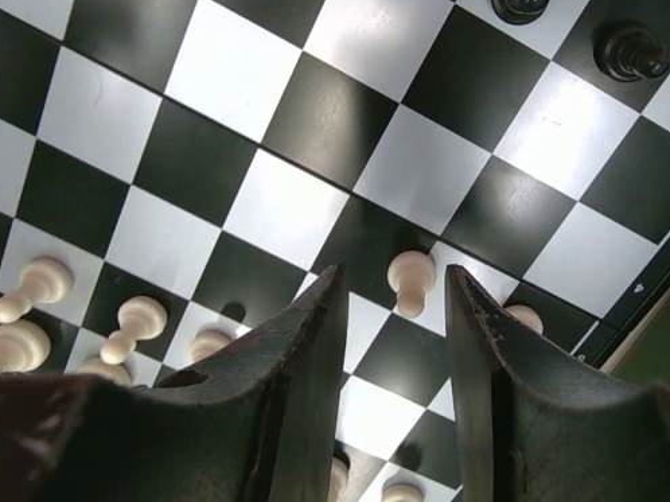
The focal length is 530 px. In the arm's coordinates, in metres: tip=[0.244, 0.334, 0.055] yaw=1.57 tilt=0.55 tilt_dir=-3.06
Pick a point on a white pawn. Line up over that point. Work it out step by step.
White pawn: pixel (43, 280)
Spot straight below the gripper: (401, 243)
Gap right in the picture ~ -0.119 m
Gap up in the picture ~ -0.014 m
Picture right, in the arm's axes = (cos(yaw), sin(yaw)) = (cos(1.57), sin(1.57)) = (0.001, 1.000)
Picture up, in the arm's axes = (-sin(yaw), cos(yaw)) = (-1.000, 0.001)
Move = gap right * picture right + gap up * picture up = -0.119 * (0.001, 1.000) + (-0.014) * (-1.000, 0.001) = (0.014, -0.119) m
Target = tip + move = (0.244, 0.334) + (0.014, -0.119) = (0.258, 0.215) m
Length of the move = sqrt(0.014**2 + (-0.119)**2) = 0.120 m
Lined up already (within 0.02 m)? 0.120 >= 0.02, so no
